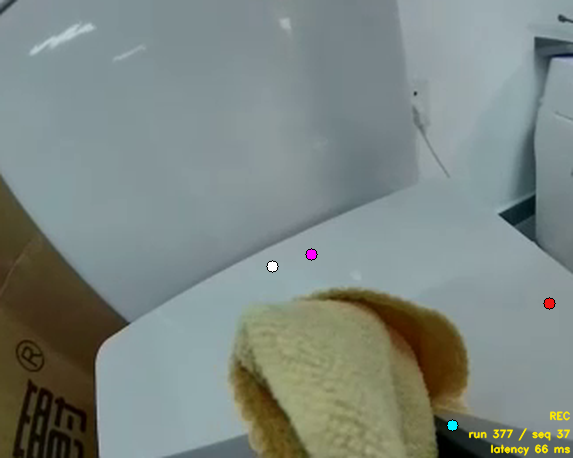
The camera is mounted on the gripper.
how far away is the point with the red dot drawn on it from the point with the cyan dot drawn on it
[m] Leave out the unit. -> 0.119
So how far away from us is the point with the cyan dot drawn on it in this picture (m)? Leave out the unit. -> 0.058
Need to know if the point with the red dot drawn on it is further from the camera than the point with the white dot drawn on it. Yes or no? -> No.
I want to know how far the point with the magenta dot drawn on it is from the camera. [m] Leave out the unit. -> 0.203
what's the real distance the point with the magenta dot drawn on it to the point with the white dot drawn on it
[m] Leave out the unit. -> 0.031
